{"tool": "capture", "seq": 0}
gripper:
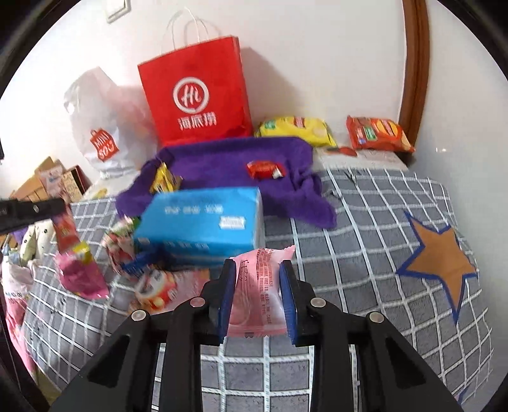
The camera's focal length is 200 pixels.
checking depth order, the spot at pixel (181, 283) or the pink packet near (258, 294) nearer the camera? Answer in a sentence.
Between the pink packet near (258, 294) and the spot at pixel (181, 283), the nearer to the camera turns out to be the pink packet near (258, 294).
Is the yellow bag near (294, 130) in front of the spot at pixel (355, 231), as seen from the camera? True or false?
false
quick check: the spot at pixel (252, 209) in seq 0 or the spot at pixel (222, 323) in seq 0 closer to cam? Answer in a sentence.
Between the spot at pixel (222, 323) in seq 0 and the spot at pixel (252, 209) in seq 0, the nearer to the camera turns out to be the spot at pixel (222, 323) in seq 0.
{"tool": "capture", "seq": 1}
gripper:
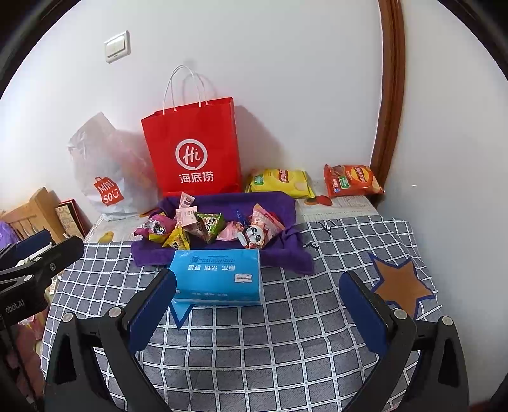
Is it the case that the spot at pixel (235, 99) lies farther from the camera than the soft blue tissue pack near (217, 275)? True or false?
true
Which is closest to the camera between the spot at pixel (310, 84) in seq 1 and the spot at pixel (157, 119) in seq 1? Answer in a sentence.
Of the spot at pixel (310, 84) in seq 1 and the spot at pixel (157, 119) in seq 1, the lower depth value goes to the spot at pixel (157, 119) in seq 1.
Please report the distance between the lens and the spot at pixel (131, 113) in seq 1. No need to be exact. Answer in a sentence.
From where the picture was taken, the spot at pixel (131, 113) in seq 1 is about 44 centimeters away.
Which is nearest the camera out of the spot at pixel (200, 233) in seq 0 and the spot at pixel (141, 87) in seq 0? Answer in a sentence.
Between the spot at pixel (141, 87) in seq 0 and the spot at pixel (200, 233) in seq 0, the nearer to the camera turns out to be the spot at pixel (200, 233) in seq 0.
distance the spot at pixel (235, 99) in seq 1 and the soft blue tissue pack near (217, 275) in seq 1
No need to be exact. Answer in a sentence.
The distance separating the spot at pixel (235, 99) in seq 1 and the soft blue tissue pack near (217, 275) in seq 1 is roughly 44 centimeters.
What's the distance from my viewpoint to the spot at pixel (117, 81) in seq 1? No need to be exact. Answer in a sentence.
Seen from the camera, the spot at pixel (117, 81) in seq 1 lies at a depth of 36 centimeters.
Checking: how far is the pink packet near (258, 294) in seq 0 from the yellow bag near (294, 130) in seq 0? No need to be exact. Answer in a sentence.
Between the pink packet near (258, 294) in seq 0 and the yellow bag near (294, 130) in seq 0, the distance is 41 centimeters.
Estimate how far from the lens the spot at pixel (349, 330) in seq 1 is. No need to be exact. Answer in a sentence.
The spot at pixel (349, 330) in seq 1 appears at a camera distance of 25 centimeters.
